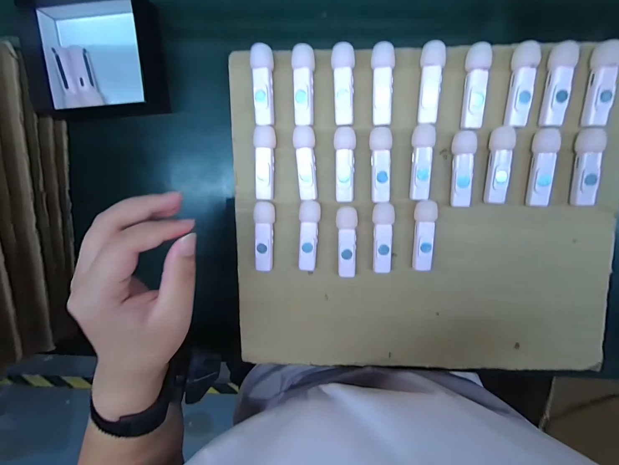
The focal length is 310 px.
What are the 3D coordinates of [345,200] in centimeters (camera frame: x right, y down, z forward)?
(3.2, -2.9, 27.8)

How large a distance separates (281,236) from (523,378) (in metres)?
0.421

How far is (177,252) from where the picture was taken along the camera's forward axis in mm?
201

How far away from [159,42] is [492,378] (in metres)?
0.608

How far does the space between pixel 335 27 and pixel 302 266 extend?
0.814 feet

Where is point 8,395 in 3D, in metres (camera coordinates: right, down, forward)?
(-1.150, 0.623, 1.168)

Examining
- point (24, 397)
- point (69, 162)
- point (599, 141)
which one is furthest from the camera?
point (24, 397)

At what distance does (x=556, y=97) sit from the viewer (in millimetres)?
253

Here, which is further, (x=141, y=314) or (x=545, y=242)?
(x=545, y=242)

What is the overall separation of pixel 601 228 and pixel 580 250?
2.7 cm

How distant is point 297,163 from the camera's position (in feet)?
0.897

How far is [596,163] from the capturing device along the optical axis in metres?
0.260

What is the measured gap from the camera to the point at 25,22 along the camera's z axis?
0.283m

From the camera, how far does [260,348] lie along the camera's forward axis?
307 mm

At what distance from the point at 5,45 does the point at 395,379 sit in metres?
0.467

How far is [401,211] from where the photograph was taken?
0.944ft

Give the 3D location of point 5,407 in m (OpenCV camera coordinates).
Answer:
(-1.185, 0.681, 1.193)

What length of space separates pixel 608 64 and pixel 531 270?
0.180 meters

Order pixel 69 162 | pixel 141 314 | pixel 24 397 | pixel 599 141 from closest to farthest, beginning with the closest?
pixel 141 314 → pixel 599 141 → pixel 69 162 → pixel 24 397

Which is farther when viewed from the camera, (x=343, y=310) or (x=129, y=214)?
(x=343, y=310)

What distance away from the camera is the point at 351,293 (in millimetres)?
302

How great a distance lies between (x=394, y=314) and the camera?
1.001 feet
